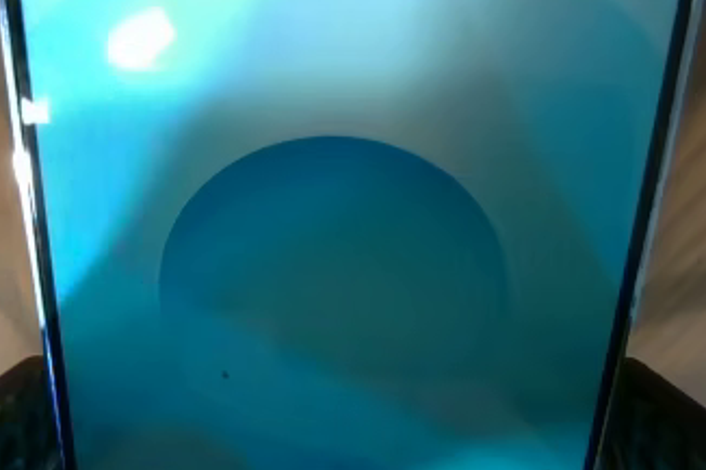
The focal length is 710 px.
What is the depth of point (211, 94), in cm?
7.5
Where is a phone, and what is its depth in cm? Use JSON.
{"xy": [347, 66], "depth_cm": 7.4}
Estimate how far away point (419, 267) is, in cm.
8.1
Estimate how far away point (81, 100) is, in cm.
7.6
